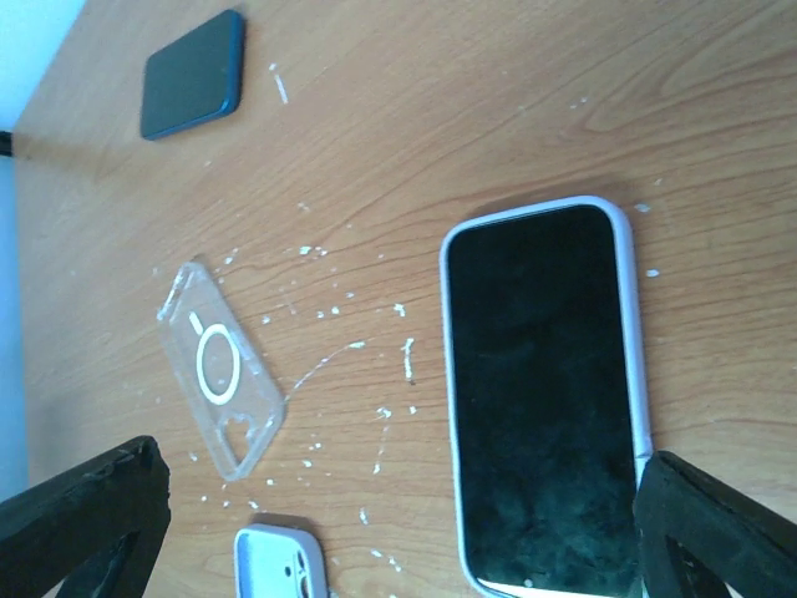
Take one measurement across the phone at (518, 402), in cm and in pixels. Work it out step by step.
Physical span ≈ 7.5 cm
Edge pixels: (450, 407), (645, 393)
Span in the image = sqrt((645 - 450)^2 + (407 - 393)^2) = 196 px
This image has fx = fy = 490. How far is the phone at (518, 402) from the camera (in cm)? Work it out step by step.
Distance from the camera = focal length * physical span / span in the image = 490 * 7.5 / 196 = 18.8 cm
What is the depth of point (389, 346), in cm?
24.3
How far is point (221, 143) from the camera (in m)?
0.347
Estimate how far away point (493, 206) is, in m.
0.207
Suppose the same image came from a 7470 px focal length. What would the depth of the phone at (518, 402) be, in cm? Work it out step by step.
Distance from the camera = focal length * physical span / span in the image = 7470 * 7.5 / 196 = 285.8 cm
